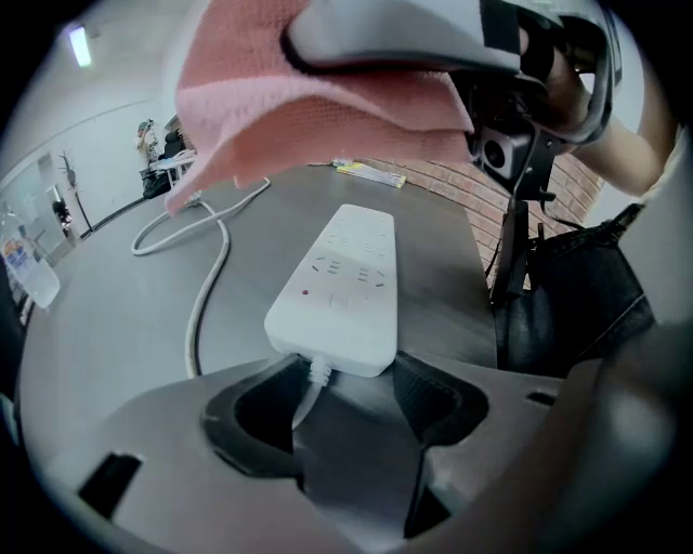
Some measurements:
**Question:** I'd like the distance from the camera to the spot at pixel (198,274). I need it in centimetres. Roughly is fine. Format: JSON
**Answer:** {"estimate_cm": 14}

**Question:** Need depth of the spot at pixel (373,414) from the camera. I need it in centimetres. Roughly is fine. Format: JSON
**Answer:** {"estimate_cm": 9}

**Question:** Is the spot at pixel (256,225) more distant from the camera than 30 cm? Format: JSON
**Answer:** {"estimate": false}

